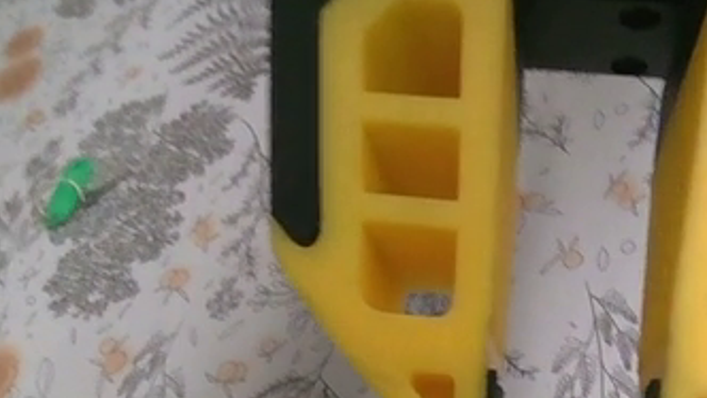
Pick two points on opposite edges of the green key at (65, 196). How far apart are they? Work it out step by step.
Physical span ≈ 4.1 cm
Edge pixels: (47, 221), (92, 162)
Apparent span = √((92 - 47)² + (221 - 162)²) = 74 px
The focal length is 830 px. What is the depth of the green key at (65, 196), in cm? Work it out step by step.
Depth = focal length × physical span / apparent span = 830 × 4.1 / 74 = 46.0 cm
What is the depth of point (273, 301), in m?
0.367
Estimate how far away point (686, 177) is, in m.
0.090
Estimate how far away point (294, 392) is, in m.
0.336
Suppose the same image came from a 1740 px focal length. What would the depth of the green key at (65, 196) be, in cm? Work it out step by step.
Depth = focal length × physical span / apparent span = 1740 × 4.1 / 74 = 96.4 cm
